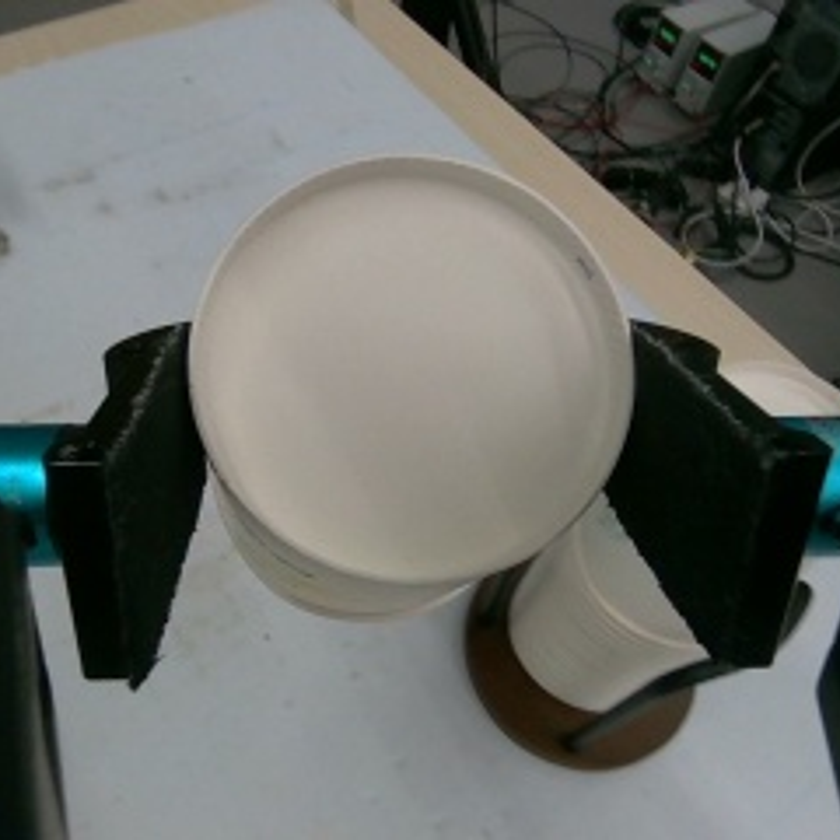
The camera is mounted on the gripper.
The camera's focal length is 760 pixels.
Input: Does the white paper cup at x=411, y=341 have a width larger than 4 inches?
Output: No
